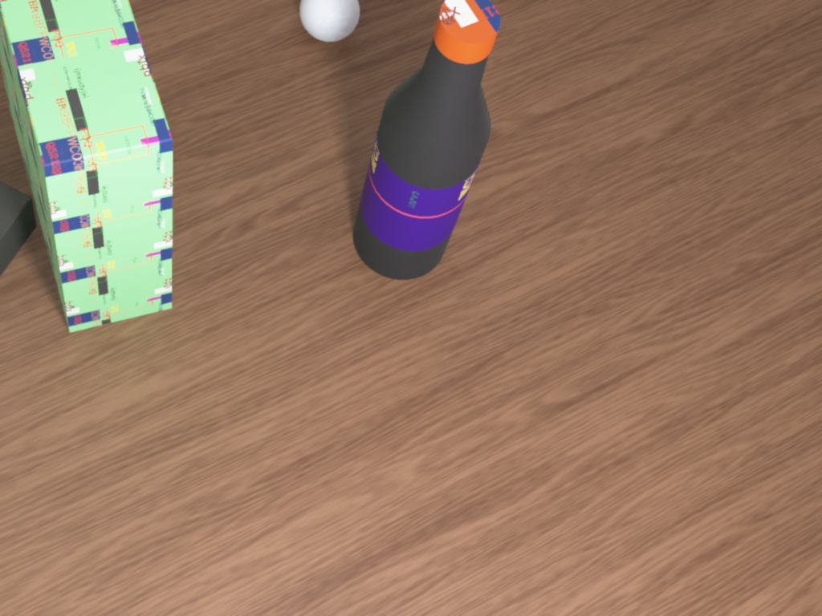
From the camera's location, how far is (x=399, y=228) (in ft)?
2.674

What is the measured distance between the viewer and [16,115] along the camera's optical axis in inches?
31.70

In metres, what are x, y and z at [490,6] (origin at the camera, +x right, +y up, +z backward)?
(0.039, 0.148, -0.683)

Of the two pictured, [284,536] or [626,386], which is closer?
[284,536]

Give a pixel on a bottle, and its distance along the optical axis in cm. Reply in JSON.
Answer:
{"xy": [428, 147], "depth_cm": 74.0}

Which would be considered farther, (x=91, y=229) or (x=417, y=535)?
(x=417, y=535)

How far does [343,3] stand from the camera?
909 millimetres

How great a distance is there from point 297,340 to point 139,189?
179 millimetres

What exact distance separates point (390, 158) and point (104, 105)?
0.166 meters

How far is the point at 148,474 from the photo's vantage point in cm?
79.6

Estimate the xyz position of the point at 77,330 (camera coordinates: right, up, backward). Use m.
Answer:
(-0.197, -0.013, -0.823)

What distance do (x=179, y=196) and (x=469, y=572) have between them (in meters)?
0.294

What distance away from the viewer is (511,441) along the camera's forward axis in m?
0.839

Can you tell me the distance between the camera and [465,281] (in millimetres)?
879

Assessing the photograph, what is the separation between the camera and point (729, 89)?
97.6 centimetres

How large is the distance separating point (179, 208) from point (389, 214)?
14.7 cm

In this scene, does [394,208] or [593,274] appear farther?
[593,274]

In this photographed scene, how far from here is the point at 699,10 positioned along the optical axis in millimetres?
1002
